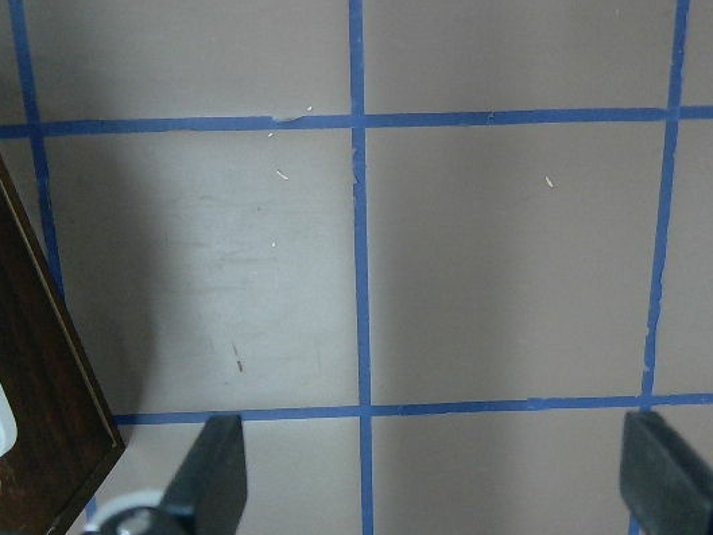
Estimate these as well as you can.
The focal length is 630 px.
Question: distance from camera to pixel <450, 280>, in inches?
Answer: 20 inches.

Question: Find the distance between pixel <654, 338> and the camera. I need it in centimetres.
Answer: 50 centimetres.

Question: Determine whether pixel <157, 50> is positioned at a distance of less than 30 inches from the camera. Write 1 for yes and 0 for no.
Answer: 1

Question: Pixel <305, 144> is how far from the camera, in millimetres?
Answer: 473 millimetres.

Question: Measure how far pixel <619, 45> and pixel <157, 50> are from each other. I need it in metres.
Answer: 0.33 metres.

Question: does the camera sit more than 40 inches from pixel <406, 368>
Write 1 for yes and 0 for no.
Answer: 0

